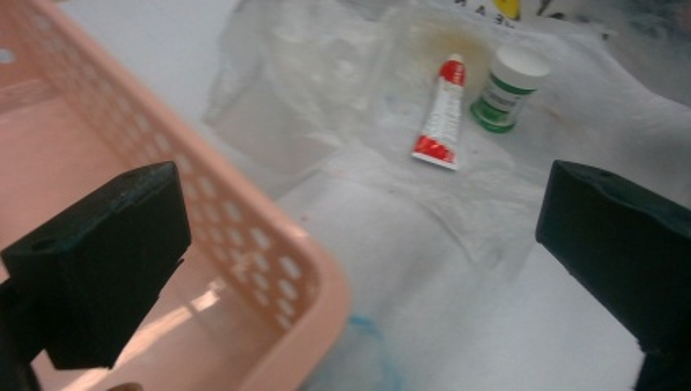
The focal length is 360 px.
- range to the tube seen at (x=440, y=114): 0.267 m
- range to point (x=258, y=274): 0.140 m
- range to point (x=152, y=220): 0.070 m
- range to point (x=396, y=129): 0.261 m
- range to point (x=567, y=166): 0.076 m
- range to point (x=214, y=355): 0.156 m
